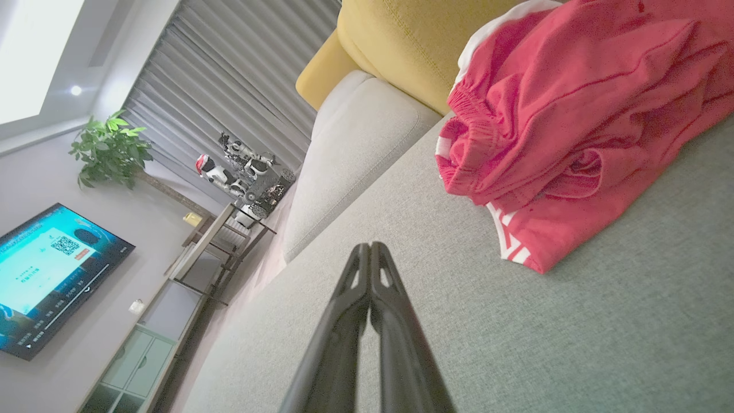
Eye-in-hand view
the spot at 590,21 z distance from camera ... 16 cm.
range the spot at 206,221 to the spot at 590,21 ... 351 cm.
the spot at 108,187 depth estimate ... 286 cm.
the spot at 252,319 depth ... 52 cm.
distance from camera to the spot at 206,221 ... 310 cm.
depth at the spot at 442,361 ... 19 cm.
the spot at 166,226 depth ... 305 cm.
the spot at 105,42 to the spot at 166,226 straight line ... 203 cm.
